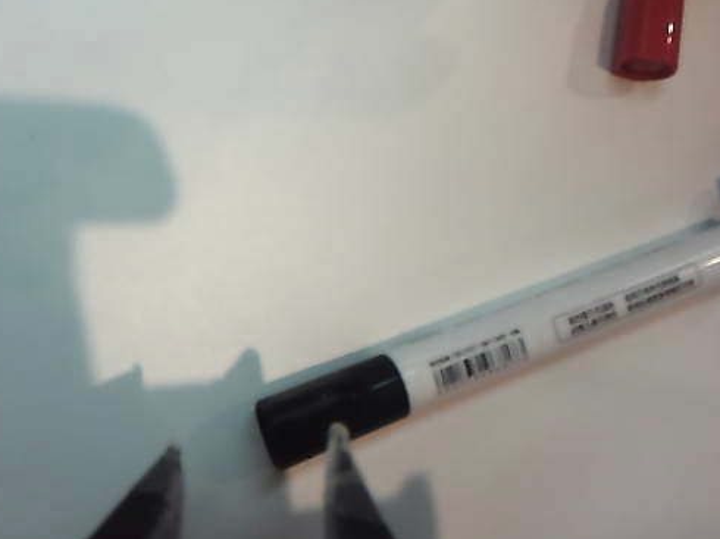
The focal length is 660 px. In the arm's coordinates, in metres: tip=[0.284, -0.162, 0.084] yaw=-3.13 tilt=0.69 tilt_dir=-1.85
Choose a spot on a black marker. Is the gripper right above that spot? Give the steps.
Black marker: pixel (506, 350)
Where the gripper would land: (219, 413)
Gap right in the image ~ 0.062 m
Gap up in the image ~ 0.015 m
Image right, in the arm's axes = (cos(yaw), sin(yaw)) = (cos(-3.13), sin(-3.13)) = (-1.000, -0.012)
Image up, in the arm's axes = (-sin(yaw), cos(yaw)) = (0.012, -1.000)
Move = gap right * image right + gap up * image up = 0.062 * (-1.000, -0.012) + 0.015 * (0.012, -1.000) = (-0.062, -0.016) m
Goal = tip + move = (0.284, -0.162) + (-0.062, -0.016) = (0.222, -0.178) m
Length of the move = sqrt((-0.062)**2 + (-0.016)**2) = 0.064 m
Lined up (within 0.02 m)? 0.064 >= 0.02, so no
